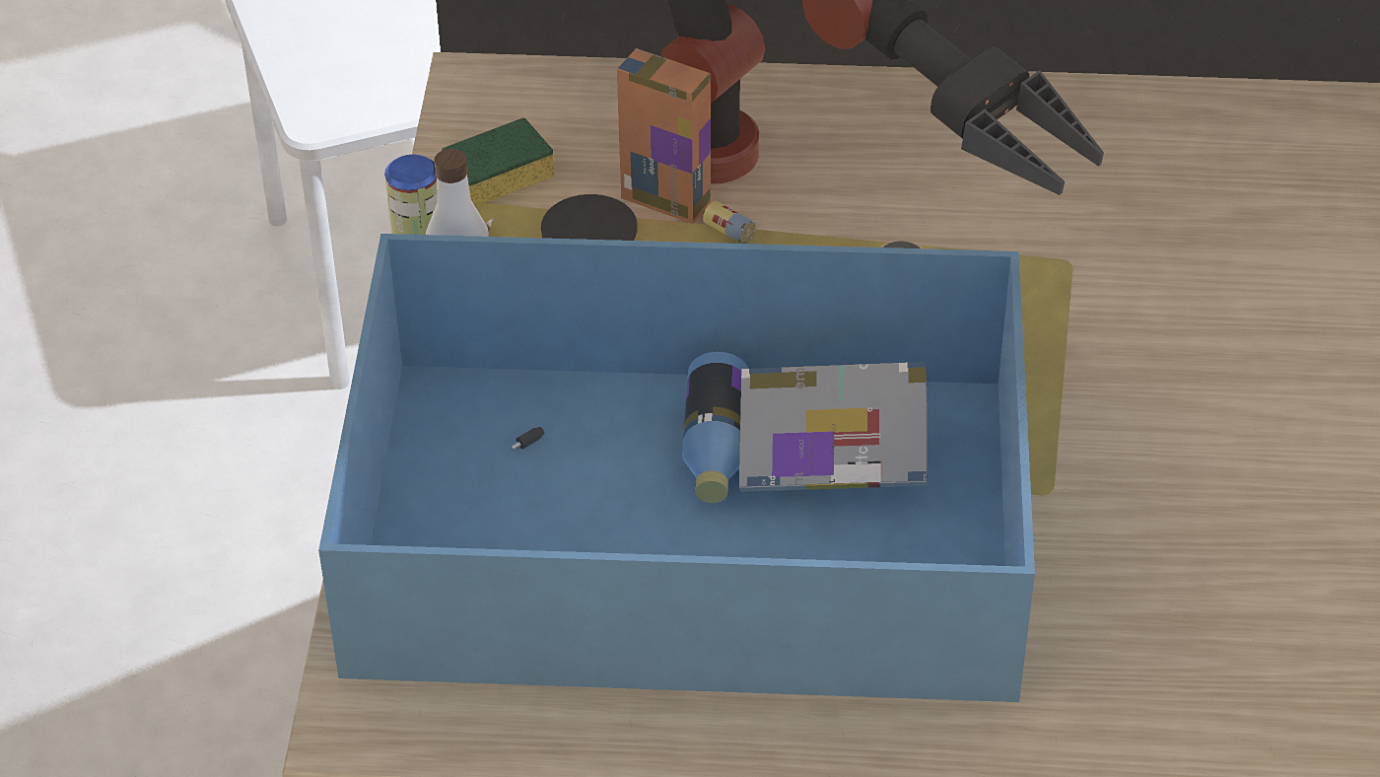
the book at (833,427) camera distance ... 2.54 m.
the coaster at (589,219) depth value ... 2.85 m.
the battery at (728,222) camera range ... 2.82 m.
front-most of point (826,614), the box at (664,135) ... Point (826,614).
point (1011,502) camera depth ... 2.46 m.
